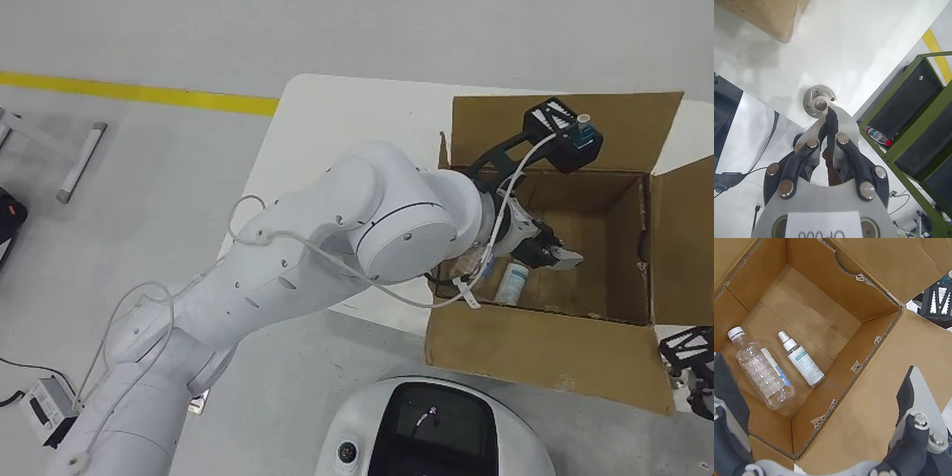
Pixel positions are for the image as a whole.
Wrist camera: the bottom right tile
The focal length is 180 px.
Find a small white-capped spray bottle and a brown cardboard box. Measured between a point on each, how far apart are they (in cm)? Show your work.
Small white-capped spray bottle: at (802, 362), depth ~ 38.6 cm
Brown cardboard box: at (818, 271), depth ~ 35.3 cm
Gap in the image plane ~ 18.4 cm
Depth gap = 38.6 - 35.3 = 3.3 cm
Total distance = sqrt(gap in the image plane**2 + depth gap**2) = sqrt(18.4**2 + 3.3**2) = 18.7 cm
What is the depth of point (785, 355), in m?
0.412
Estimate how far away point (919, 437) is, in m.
0.073
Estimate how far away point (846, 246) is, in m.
0.264
